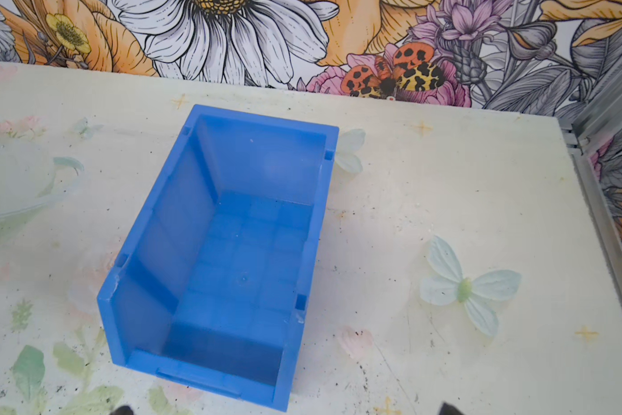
For a 11 centimeters opening, is the blue bin narrow enough?
no
If you measured the blue bin with a tape, what would you get along its longest side? (Unit: centimetres)
close to 24.4 centimeters
How far away does the blue bin sit from the point where this was shot? (Unit: centimetres)
Its depth is about 33.7 centimeters.
